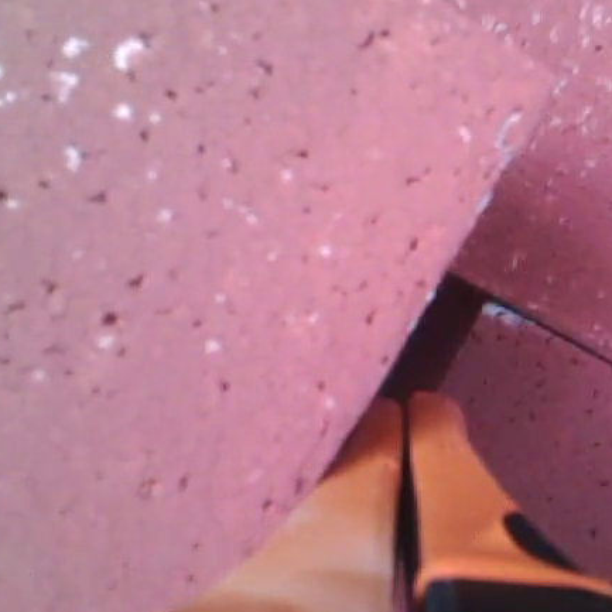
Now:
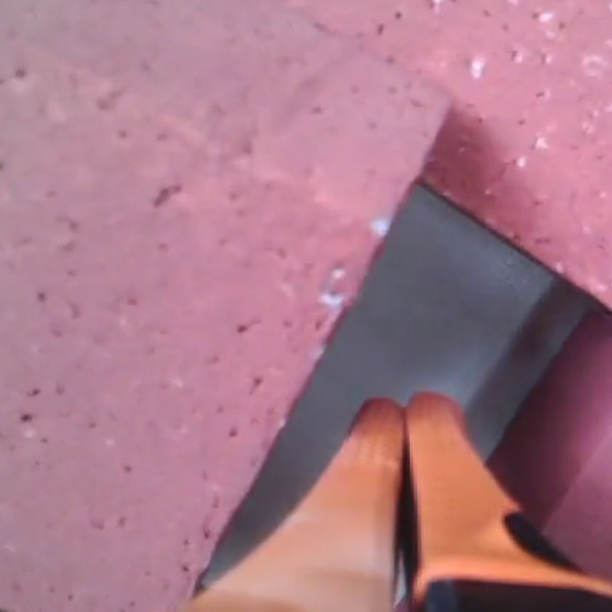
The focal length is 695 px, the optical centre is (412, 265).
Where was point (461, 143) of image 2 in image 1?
hidden
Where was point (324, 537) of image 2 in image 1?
on the gripper
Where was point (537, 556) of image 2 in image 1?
on the gripper
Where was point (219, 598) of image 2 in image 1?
on the gripper
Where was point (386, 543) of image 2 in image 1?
on the gripper
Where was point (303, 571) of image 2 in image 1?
on the gripper
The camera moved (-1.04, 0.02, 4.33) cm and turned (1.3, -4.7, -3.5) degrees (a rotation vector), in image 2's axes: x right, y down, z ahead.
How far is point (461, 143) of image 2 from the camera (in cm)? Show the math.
Match in image 1: hidden, so can't triangulate
Depth by eye ≈ 12.5 cm
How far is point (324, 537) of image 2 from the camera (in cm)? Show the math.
Match in image 1: it moves with the camera, so can't triangulate
Depth by eye ≈ 7.4 cm
